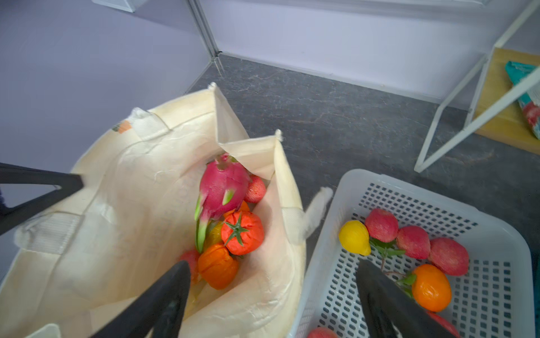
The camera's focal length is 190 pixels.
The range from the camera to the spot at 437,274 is 30.3 cm.
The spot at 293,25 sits 57.6 cm from the camera.
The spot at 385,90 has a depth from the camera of 55.9 cm.
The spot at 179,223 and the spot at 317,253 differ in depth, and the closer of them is the spot at 317,253.
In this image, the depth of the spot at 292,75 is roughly 65.1 cm.
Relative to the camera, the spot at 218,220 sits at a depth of 35.8 cm.
